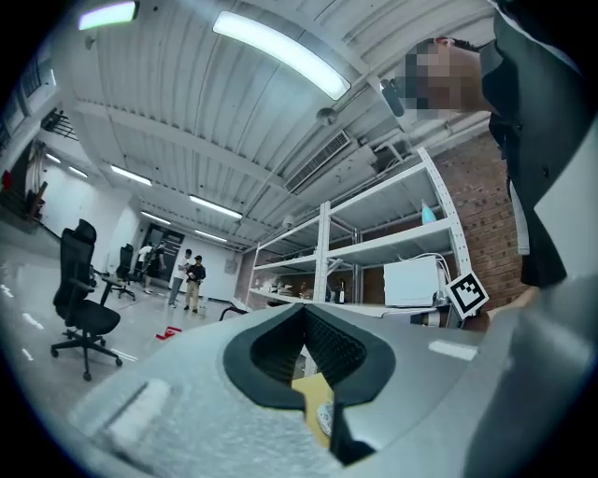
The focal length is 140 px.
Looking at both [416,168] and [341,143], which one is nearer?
[416,168]

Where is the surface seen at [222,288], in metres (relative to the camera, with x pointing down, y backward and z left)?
(2.271, -5.412, 3.359)

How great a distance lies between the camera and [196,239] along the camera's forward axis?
5261 millimetres

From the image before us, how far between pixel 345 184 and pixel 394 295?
5.259 ft

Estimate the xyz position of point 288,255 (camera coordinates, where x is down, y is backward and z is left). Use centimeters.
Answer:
(42.5, -295.9, 27.1)

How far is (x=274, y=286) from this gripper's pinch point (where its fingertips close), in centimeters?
225.6

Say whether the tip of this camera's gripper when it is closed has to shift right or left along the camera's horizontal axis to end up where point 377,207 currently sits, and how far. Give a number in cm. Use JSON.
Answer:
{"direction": "right", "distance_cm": 68.0}

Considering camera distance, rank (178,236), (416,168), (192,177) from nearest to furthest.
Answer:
(416,168) → (192,177) → (178,236)

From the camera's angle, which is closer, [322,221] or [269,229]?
[322,221]

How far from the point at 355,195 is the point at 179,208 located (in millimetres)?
5067

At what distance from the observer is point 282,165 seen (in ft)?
6.896

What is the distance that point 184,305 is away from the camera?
3.158m

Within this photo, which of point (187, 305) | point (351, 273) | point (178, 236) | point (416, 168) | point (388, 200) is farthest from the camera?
point (178, 236)

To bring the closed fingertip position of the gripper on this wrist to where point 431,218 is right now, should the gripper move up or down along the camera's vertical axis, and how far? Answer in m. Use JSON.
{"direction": "up", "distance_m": 0.144}

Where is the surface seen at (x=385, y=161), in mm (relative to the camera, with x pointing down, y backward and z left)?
(-946, -1516, -1070)

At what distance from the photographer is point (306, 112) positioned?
4.227 feet

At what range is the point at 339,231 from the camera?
171.0 cm

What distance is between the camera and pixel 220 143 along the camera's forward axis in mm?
1723

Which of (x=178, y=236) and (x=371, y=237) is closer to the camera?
(x=371, y=237)

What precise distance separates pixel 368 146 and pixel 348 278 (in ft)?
5.027

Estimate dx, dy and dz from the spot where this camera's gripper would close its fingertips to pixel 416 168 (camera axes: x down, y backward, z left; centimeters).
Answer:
(-48.3, -59.6, -73.0)

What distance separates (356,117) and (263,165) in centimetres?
151.4

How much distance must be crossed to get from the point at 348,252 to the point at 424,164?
781 mm

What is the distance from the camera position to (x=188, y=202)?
3.315 metres

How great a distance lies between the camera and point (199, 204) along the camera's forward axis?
3.420m

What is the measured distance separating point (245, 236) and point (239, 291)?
7.493ft

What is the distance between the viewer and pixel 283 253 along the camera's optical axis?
3024mm
